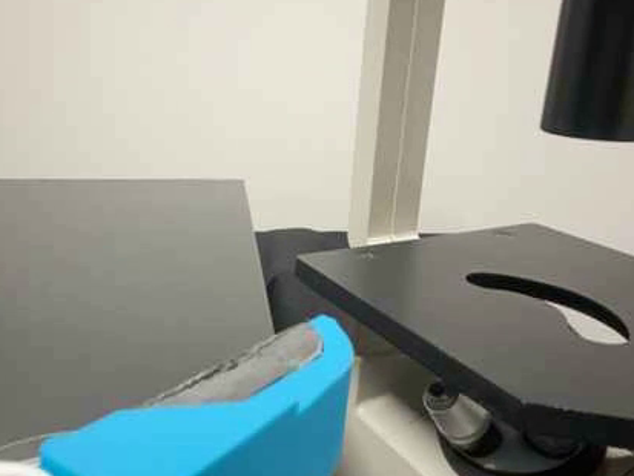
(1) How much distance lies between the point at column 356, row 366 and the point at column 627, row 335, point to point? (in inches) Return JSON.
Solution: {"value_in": 5.6}
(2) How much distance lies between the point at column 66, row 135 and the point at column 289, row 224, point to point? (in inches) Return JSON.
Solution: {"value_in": 14.3}
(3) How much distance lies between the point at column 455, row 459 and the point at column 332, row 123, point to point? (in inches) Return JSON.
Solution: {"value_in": 29.1}
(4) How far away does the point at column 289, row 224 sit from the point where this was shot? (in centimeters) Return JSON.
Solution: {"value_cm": 106.1}
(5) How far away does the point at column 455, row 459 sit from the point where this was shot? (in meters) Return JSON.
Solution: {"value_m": 0.334}
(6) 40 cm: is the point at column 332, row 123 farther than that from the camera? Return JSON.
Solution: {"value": true}
